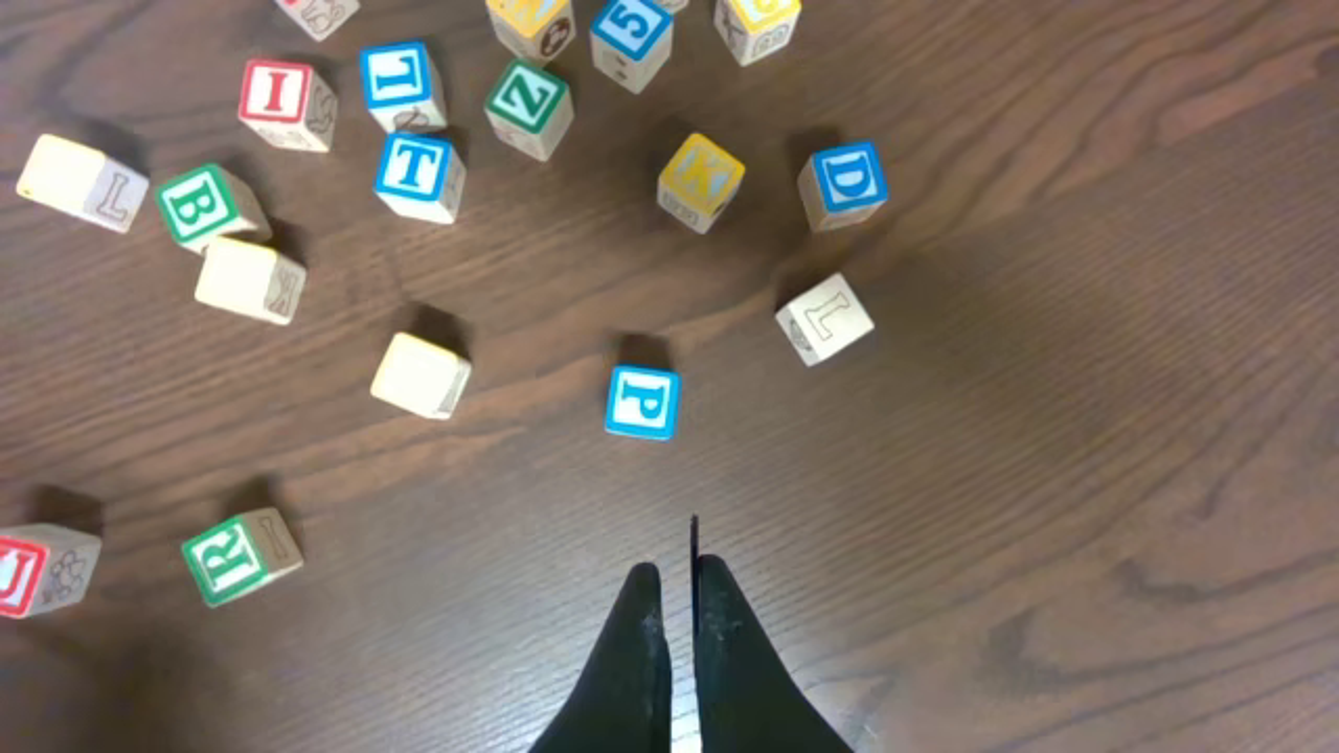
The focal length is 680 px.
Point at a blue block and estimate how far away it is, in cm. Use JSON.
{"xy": [639, 417], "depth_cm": 30.4}
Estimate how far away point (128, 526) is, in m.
0.32
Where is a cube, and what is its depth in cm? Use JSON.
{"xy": [825, 323], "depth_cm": 31.3}
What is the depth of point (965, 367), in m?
0.35
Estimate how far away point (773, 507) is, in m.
0.33
